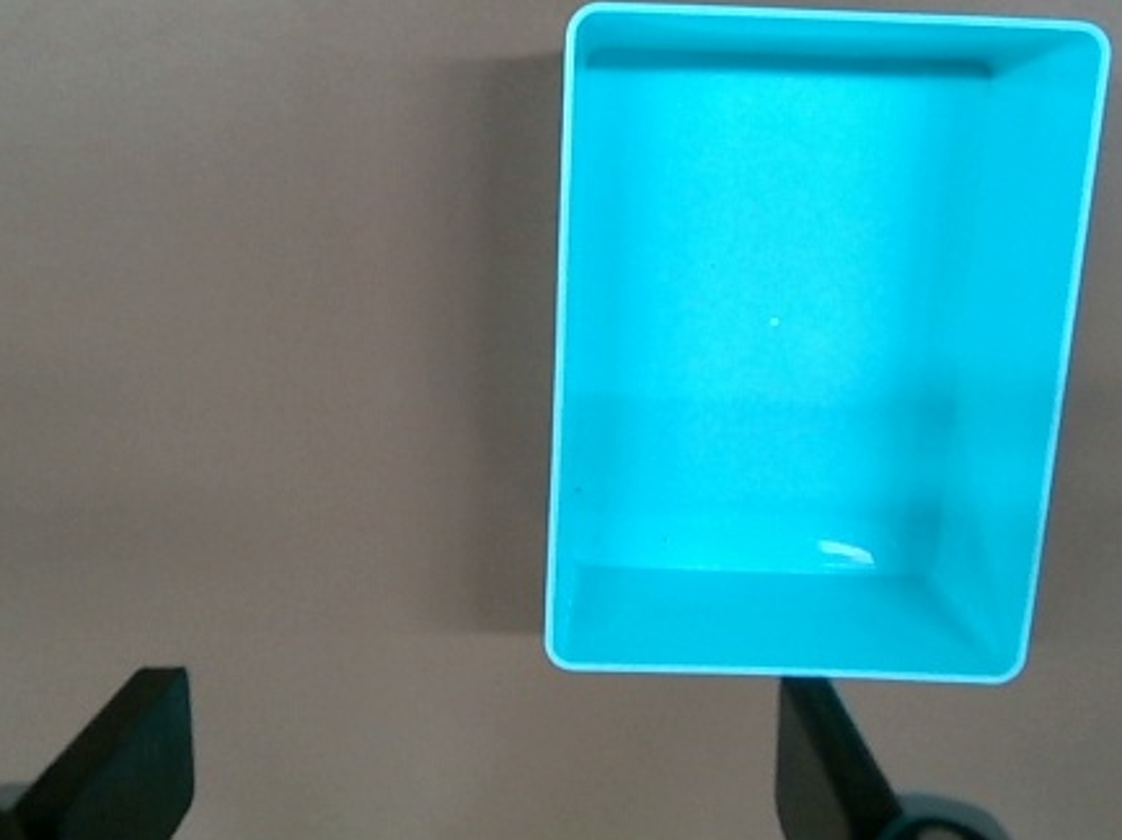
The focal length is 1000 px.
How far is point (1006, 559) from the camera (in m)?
0.502
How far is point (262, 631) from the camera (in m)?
0.593
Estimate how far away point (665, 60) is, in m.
0.527
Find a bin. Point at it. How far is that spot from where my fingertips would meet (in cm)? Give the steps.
Where the fingertips would meet: pixel (494, 694), depth ≈ 16.4 cm
Bin: pixel (593, 355), depth ≈ 55.7 cm
Ahead = object depth − fingertip depth = 55.7 − 16.4 = 39.3 cm
Right of the fingertips ≈ 2.9 cm
Down from the fingertips ≈ -4.6 cm
Total distance = √(ahead² + right² + down²) = √(39.3² + 2.9² + (-4.6)²) = 39.7 cm
